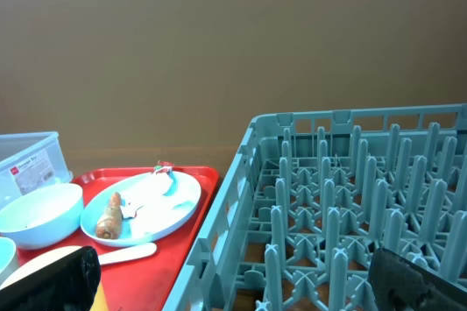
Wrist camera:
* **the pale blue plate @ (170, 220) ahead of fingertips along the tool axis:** 0.265 m.
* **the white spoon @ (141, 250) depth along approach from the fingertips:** 0.208 m.
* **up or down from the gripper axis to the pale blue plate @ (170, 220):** Down.
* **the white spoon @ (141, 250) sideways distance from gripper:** 0.121 m to the left.
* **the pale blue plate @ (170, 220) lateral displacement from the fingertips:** 0.095 m to the left.
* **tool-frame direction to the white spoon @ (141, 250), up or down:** Down.
